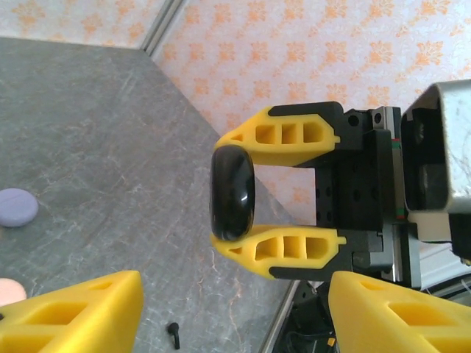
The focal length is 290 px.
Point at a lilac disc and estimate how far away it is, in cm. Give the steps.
Position in the image: (18, 205)
Opposite edges: (19, 189), (19, 226)
Apparent span = 226 − 189 = 37 px
True span ≈ 4.7 cm
Distance = focal length × true span ÷ apparent span = 290 × 4.7 ÷ 37 = 36.8 cm
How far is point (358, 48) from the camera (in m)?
0.643
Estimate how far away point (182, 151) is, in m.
0.652
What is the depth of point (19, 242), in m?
0.339
